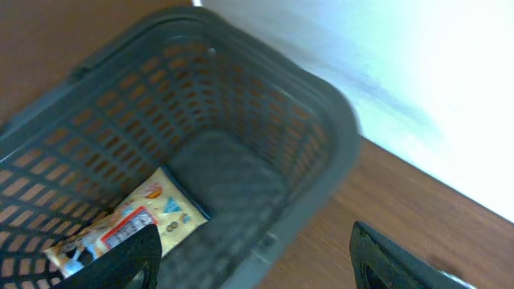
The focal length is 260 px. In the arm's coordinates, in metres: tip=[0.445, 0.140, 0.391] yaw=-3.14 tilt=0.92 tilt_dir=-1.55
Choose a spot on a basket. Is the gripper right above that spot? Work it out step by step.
Basket: at (186, 99)
Where the gripper would land: (259, 257)
Offset right in the image ≈ -0.128 m
Offset up in the image ≈ 0.253 m
Image right, in the arm's axes = (cos(yaw), sin(yaw)) = (cos(-3.14), sin(-3.14)) = (-1.000, -0.002)
Image up, in the arm's axes = (-sin(yaw), cos(yaw)) = (0.002, -1.000)
Move = offset right × image right + offset up × image up = -0.128 × (-1.000, -0.002) + 0.253 × (0.002, -1.000) = (0.129, -0.253) m
Target = tip + move = (0.445, 0.140) + (0.129, -0.253) = (0.574, -0.113) m
Length of the move = √(0.129² + (-0.253)²) = 0.284 m
Lined up (within 0.02 m)? 0.284 ≥ 0.02, so no
